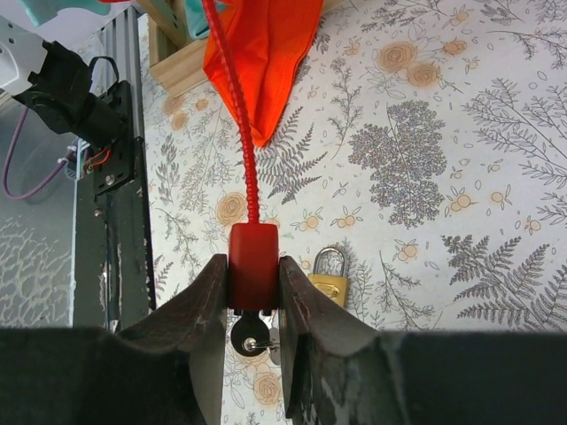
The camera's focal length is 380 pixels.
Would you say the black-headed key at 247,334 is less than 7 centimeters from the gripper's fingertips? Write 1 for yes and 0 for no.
1
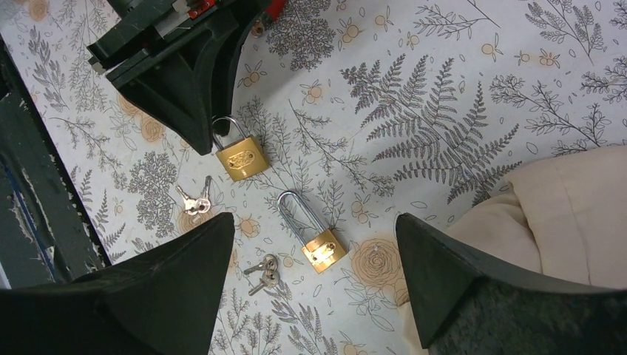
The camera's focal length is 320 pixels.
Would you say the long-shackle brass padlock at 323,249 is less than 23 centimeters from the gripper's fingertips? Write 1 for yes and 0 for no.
1
